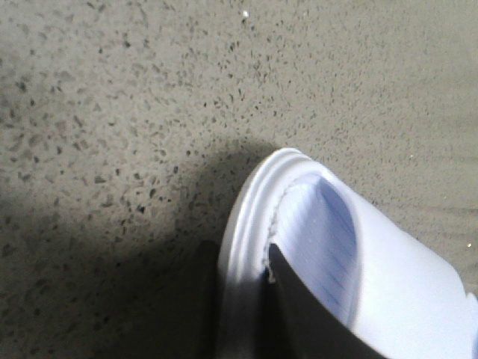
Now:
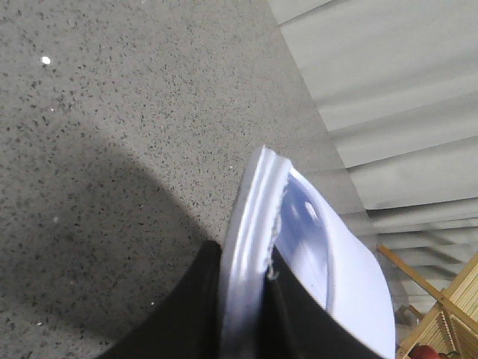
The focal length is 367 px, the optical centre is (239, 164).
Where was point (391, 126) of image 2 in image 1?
out of view
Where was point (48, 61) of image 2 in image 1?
[248, 16]
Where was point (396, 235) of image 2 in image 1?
out of view
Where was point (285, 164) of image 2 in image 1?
moved
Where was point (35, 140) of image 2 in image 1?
[230, 119]
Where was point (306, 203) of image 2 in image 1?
moved
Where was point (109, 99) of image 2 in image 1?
[303, 66]
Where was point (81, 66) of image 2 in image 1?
[279, 24]
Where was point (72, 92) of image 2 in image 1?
[268, 57]
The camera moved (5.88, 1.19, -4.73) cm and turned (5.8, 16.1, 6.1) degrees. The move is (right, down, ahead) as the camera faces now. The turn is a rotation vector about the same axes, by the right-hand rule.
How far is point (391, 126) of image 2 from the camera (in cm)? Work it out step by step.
In image 1: out of view, so can't triangulate
Estimated depth ≈ 73.6 cm
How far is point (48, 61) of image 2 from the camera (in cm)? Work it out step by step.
In image 1: (248, 16)
Lens distortion: small
Without the rotation = (248, 16) rotated by (-5.8, -16.1, -6.1) degrees = (130, 58)
Parallax in x = 130 - 48 = 82 px
Pixels from centre = 130 - 239 = -109 px
Depth = (focal length · move right - pixels from centre · move ahead) / parallax = (367 · 5.88 - (-109) · (-4.73)) / 82 = (2157.96 - 515.57) / 82 = 1642.39 / 82 = 20.0 cm
